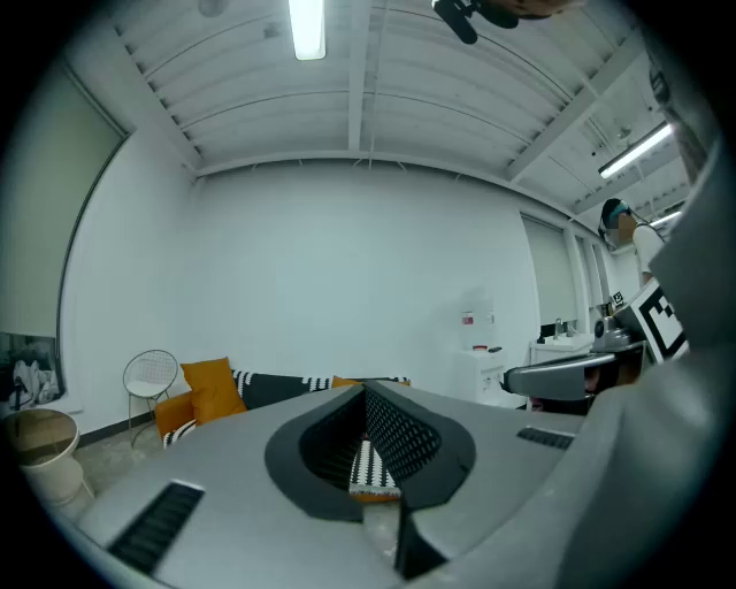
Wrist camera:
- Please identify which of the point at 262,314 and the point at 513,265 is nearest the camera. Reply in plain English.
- Looking at the point at 262,314 and the point at 513,265, what sits nearer the lens is the point at 262,314.
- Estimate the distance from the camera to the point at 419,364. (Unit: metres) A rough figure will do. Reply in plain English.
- The estimated depth of the point at 419,364 from the camera is 1.3m.
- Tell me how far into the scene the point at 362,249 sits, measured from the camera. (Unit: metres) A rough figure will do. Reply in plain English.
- The depth of the point at 362,249 is 1.4m.
